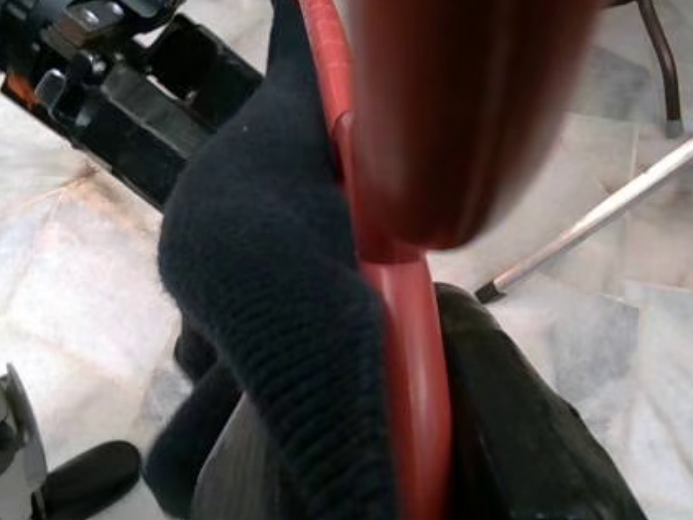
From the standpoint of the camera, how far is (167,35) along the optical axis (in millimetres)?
187

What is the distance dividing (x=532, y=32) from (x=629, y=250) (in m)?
1.03

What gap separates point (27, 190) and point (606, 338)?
87.4 cm

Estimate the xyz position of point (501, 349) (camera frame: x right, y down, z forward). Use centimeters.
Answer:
(1.7, 1.0, 7.2)

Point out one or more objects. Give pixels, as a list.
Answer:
- red hanger [404,339]

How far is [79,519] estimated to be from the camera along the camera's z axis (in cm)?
75.0

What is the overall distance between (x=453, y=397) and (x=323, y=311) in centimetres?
1.6

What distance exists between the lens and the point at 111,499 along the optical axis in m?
0.76

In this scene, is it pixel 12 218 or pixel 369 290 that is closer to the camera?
pixel 369 290

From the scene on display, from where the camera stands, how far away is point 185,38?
0.623 ft

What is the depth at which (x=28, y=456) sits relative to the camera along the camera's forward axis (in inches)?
20.69

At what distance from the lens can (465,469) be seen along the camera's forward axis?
0.205 feet

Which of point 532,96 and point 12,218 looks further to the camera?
point 12,218

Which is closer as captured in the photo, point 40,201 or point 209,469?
point 209,469

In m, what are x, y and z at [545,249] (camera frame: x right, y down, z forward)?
(0.264, -0.015, 0.891)

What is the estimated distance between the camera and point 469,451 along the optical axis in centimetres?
6.2

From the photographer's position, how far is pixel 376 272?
2.75 inches
